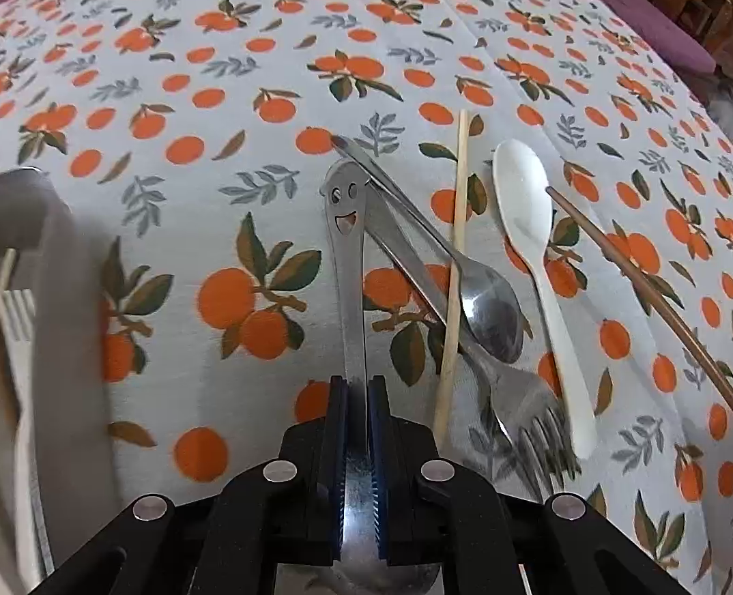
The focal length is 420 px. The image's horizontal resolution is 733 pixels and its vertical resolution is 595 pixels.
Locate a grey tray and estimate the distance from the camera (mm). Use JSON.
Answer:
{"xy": [73, 299], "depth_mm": 127}

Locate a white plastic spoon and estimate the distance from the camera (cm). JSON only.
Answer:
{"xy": [530, 230], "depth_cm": 19.4}

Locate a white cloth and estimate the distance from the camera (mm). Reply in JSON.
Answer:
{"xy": [237, 46], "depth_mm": 245}

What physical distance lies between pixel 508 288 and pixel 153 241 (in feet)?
0.527

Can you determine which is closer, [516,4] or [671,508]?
[671,508]

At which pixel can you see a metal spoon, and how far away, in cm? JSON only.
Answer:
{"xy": [349, 271], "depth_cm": 17.2}

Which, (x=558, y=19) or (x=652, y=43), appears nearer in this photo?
(x=558, y=19)

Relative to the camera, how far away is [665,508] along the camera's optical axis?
0.145 m

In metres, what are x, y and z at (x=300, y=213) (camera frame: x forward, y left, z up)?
(0.189, 0.030, 0.039)

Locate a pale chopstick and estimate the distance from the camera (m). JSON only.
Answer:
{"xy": [461, 202], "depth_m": 0.200}

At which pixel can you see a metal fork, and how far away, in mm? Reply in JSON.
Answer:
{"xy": [530, 408], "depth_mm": 146}

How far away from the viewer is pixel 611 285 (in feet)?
0.639

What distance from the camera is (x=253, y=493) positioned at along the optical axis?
73mm

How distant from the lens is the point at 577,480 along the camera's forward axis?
150 millimetres

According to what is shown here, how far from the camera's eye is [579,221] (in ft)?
0.665

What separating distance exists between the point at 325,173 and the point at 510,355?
122mm

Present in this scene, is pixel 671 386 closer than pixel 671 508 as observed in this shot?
No

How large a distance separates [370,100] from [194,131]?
104 mm

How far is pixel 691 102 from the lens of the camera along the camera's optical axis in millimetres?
325

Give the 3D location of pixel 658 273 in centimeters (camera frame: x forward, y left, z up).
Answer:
(20.4, -17.2, 1.2)

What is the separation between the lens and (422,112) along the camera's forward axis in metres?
0.231

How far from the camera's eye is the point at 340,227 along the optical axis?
18.3cm

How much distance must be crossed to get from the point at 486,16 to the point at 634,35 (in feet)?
0.844
